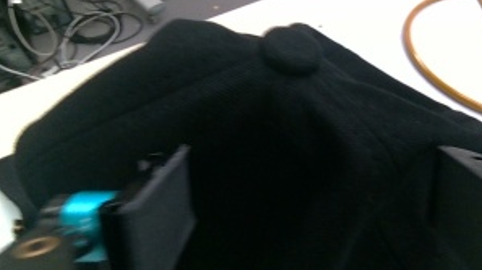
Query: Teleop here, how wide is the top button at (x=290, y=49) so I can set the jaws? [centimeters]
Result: I'd put it at 1.6 cm.
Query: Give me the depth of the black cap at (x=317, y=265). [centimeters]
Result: The depth is 9.1 cm.
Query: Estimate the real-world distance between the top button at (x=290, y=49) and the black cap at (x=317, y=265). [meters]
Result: It's about 0.056 m.
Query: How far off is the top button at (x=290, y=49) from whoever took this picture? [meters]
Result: 0.089 m, roughly.
